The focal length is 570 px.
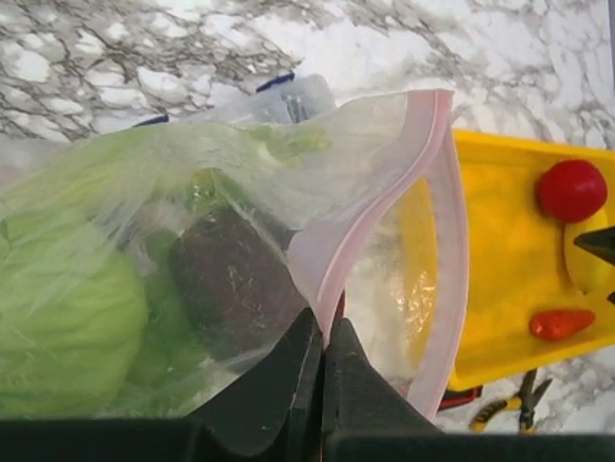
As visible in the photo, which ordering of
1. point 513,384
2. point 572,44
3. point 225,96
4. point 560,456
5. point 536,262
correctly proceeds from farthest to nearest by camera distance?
1. point 572,44
2. point 536,262
3. point 513,384
4. point 225,96
5. point 560,456

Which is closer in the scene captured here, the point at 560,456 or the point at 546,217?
the point at 560,456

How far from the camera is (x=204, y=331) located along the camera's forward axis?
0.226m

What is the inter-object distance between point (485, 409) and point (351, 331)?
54.3 centimetres

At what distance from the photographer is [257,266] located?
213 millimetres

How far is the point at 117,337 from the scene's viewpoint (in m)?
0.224

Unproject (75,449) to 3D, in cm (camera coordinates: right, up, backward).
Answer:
(-1.3, -1.2, -3.2)

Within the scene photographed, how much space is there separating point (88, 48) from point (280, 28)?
0.173m

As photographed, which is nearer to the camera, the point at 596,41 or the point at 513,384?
the point at 513,384

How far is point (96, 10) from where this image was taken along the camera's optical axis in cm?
42.7

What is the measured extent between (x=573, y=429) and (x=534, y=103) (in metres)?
0.434

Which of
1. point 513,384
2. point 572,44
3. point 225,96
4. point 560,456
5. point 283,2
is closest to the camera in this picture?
point 560,456

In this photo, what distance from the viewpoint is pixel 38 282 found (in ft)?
0.717

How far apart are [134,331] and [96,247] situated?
3.7 cm

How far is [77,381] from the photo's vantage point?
0.220 m

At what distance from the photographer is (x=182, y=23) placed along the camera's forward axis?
46.5cm

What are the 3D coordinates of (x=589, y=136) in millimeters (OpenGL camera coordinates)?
(415, 139, -807)

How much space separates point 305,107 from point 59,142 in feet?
0.625

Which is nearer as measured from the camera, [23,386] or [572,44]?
[23,386]

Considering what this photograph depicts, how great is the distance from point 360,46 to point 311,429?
54.1cm

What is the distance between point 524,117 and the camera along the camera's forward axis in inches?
28.27

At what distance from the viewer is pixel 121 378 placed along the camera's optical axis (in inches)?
8.95

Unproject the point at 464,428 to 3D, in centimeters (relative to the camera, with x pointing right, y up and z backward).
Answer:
(16.8, -21.2, -58.7)
